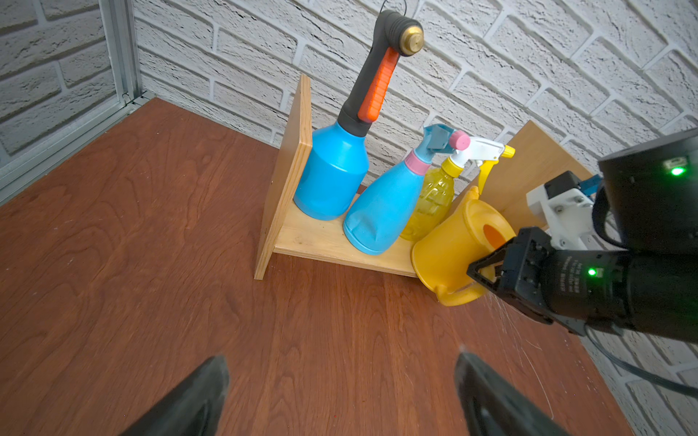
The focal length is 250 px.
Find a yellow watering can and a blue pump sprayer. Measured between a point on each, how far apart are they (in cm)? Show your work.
Yellow watering can: pixel (476, 230), depth ≈ 32.0 cm
Blue pump sprayer: pixel (379, 214), depth ≈ 33.1 cm
Difference in the image plane ≈ 12.7 cm
Depth difference = 33.1 − 32.0 = 1.1 cm
Straight-line distance = √(difference in the image plane² + depth difference²) = √(12.7² + 1.1²) = 12.7 cm
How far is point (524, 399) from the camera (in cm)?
7.0
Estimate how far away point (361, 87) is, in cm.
27.2
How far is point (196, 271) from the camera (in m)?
0.331
